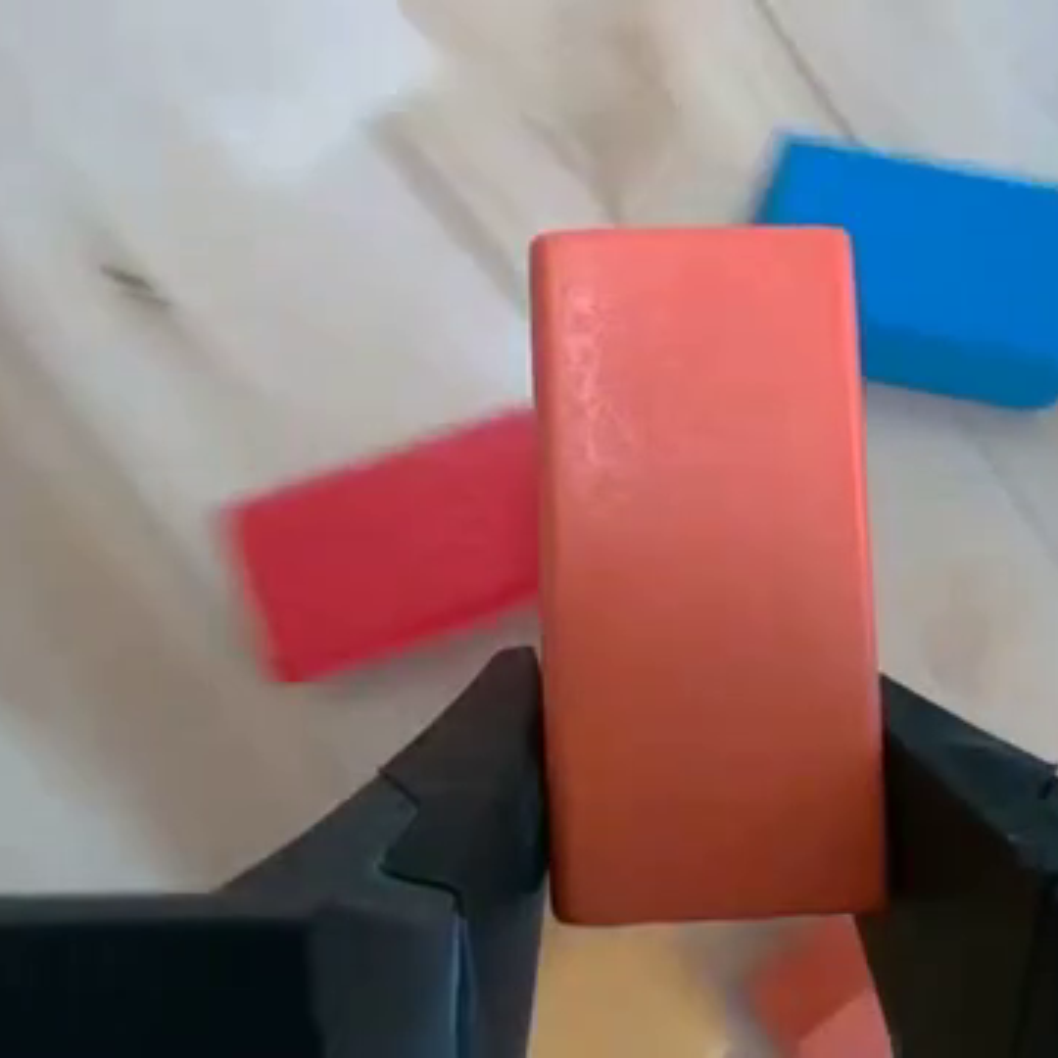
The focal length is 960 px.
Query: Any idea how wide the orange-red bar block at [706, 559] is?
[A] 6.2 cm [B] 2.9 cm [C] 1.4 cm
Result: [B]
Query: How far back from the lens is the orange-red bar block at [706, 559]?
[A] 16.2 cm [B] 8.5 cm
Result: [B]
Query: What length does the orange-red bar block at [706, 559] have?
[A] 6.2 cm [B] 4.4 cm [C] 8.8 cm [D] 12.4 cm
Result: [A]
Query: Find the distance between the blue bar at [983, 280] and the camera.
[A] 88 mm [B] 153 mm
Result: [B]
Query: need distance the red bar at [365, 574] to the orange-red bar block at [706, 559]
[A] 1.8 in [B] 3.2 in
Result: [B]
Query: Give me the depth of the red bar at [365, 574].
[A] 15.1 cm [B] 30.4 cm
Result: [A]
